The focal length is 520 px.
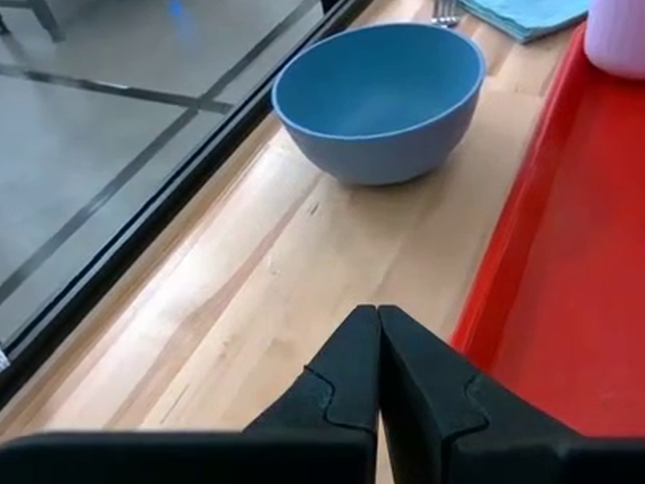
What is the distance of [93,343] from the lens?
0.351 metres

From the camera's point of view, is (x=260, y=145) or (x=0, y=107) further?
(x=0, y=107)

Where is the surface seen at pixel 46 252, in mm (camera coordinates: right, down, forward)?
(-986, 37, 1861)

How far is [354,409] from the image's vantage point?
0.207 ft

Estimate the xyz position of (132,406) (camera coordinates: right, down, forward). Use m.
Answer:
(-0.114, 0.100, 0.313)

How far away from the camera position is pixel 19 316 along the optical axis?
166.6 cm

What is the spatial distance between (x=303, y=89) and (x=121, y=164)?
6.346 feet

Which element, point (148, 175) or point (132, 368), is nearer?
point (132, 368)

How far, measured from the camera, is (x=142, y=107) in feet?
8.072

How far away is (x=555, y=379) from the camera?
0.877ft

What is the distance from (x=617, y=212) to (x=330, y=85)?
0.237 meters

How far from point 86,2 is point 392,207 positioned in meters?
4.042

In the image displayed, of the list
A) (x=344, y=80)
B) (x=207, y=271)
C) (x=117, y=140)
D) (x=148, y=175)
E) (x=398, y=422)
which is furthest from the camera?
(x=117, y=140)

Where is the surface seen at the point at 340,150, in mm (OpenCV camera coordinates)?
(12, -61, 342)

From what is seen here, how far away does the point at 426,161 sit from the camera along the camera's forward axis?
0.357 m

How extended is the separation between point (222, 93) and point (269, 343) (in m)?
2.258

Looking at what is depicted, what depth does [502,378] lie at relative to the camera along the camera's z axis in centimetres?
27.5

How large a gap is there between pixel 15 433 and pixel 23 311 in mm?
1575

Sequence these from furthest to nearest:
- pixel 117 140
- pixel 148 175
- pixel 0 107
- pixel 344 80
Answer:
pixel 0 107 > pixel 117 140 > pixel 148 175 > pixel 344 80

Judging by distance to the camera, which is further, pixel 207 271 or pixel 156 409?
pixel 207 271

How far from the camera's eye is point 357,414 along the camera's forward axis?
0.203 ft

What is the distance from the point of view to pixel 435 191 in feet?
1.250

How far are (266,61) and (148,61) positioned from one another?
2.376 feet
